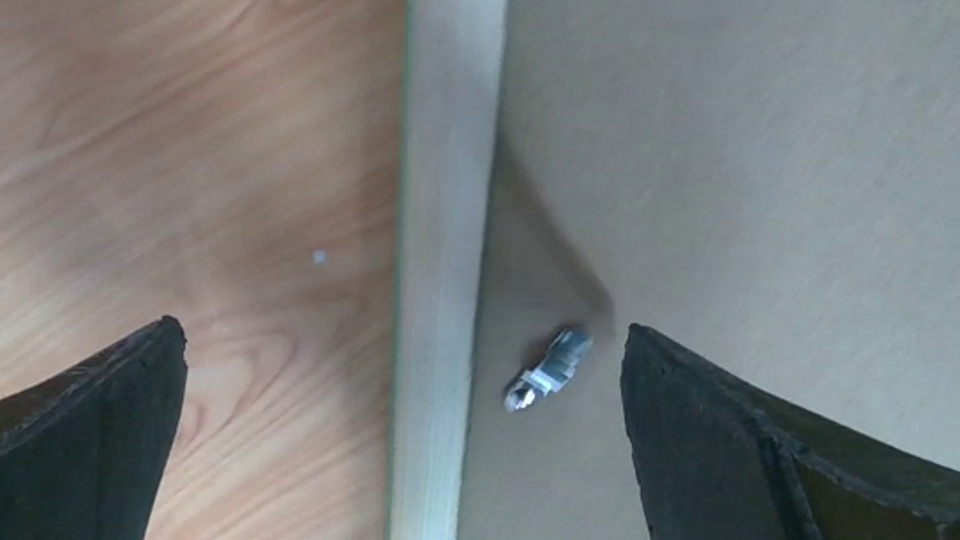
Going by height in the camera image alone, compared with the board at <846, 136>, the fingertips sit lower.
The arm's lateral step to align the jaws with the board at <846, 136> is 9.1 cm to the right.
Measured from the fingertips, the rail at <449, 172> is 3.4 cm away.
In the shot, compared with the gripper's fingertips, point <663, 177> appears higher.
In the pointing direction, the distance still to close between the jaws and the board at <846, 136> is 3.6 cm.
